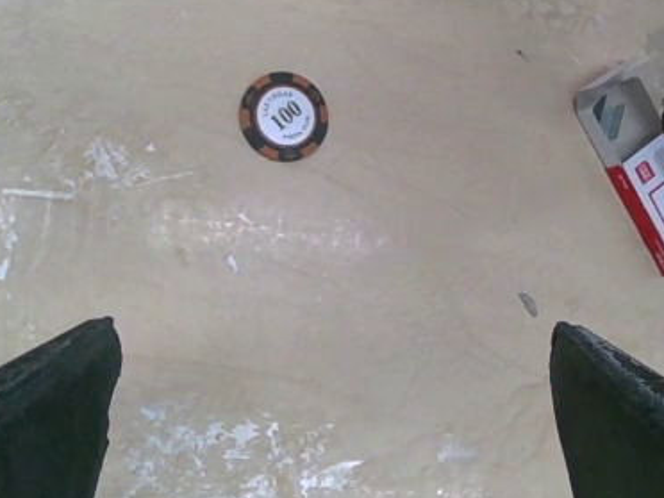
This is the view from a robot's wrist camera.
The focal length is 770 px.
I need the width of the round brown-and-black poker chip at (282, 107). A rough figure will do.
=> 39 mm.
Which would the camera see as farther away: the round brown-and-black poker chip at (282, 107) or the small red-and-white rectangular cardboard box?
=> The small red-and-white rectangular cardboard box.
